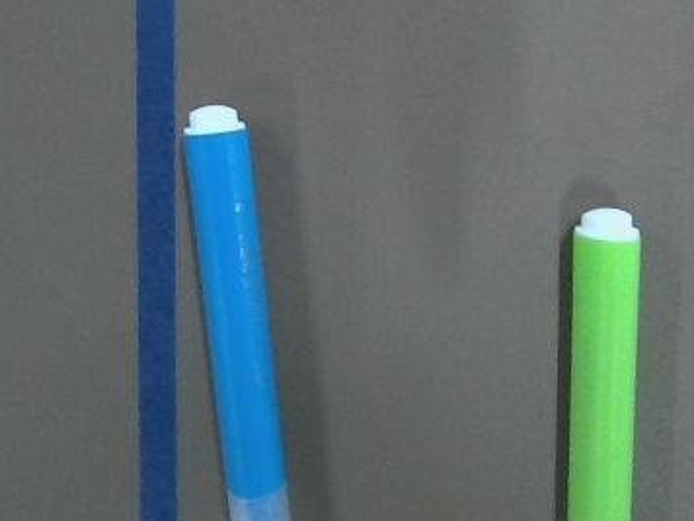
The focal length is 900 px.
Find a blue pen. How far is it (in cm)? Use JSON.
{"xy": [217, 139], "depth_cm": 22.2}
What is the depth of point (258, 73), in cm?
23.4
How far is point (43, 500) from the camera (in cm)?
24.7
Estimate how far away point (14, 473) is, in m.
0.25
